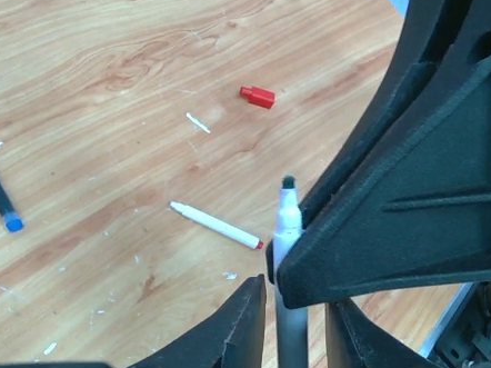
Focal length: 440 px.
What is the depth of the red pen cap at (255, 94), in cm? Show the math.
Real span ≈ 3.4 cm
Endpoints: (240, 90), (274, 101)
Apparent span = √((274 - 240)² + (101 - 90)²) = 36 px
Depth = focal length · real span / apparent span = 440 · 3.4 / 36 = 41.6 cm
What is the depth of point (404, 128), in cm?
11.3
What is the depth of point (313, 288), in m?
0.115
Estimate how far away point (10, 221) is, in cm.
29.1
